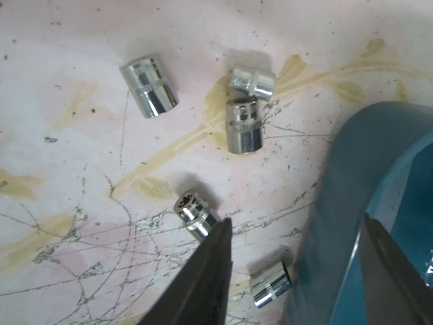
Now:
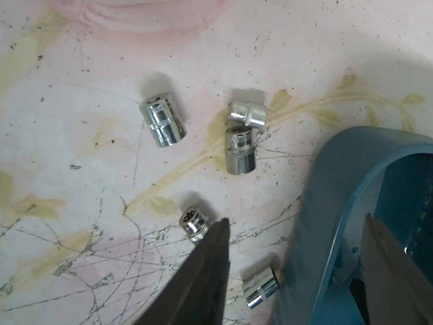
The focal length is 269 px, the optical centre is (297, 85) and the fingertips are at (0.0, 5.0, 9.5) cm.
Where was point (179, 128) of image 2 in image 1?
[169, 95]
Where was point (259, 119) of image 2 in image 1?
[265, 89]
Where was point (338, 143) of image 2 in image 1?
[362, 119]
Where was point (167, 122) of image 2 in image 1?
[151, 86]
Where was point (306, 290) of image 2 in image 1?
[322, 289]
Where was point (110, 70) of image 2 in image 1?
[85, 24]
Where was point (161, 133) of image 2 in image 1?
[146, 100]
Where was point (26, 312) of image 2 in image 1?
[5, 301]
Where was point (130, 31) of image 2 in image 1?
out of view
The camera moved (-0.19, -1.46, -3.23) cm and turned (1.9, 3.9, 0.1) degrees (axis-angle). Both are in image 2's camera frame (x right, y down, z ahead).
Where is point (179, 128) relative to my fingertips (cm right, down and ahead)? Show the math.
Match in image 1: (169, 95)
Lens distortion: small
Without the rotation = (169, 95) rotated by (-1.9, -3.9, -0.1) degrees = (146, 105)
Parallax in x = 146 - 179 = -33 px
Pixels from centre = 146 - 297 = -151 px
Depth = (focal length * move right - pixels from centre * move ahead) / parallax = (269 * (-0.19) - (-151) * (-3.23)) / (-33) = (-51.11 - 487.73) / (-33) = -538.84 / (-33) = 16.3 cm
Right of the camera = (x - centre x) * depth / focal length = (179 - 297) * 16.3 / 269 = -7.2 cm
Down from the camera = (y - centre y) * depth / focal length = (128 - 85) * 16.3 / 269 = 2.6 cm
From the fingertips = (right, down, depth) - fingertips = (-7.2, 2.6, 16.3) - (0.0, 5.0, 9.5) = (-7.2, -2.4, 6.8) cm
Between the fingers? no
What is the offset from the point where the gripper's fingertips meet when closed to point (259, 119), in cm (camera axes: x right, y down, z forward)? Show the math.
Match in image 1: (265, 89)
Lens distortion: small
Without the rotation = (265, 89) rotated by (-1.9, -3.9, -0.1) degrees = (246, 98)
Parallax in y = 98 - 119 = -21 px
Pixels from centre = 98 - 85 = 13 px
Depth = (focal length * move down - pixels from centre * move ahead) / parallax = (269 * (-1.46) - 13 * (-3.23)) / (-21) = (-392.74 - (-41.99)) / (-21) = -350.75 / (-21) = 16.7 cm
Right of the camera = (x - centre x) * depth / focal length = (259 - 297) * 16.7 / 269 = -2.4 cm
Down from the camera = (y - centre y) * depth / focal length = (119 - 85) * 16.7 / 269 = 2.1 cm
From the fingertips = (right, down, depth) - fingertips = (-2.4, 2.1, 16.7) - (0.0, 5.0, 9.5) = (-2.4, -2.9, 7.2) cm
Between the fingers? no
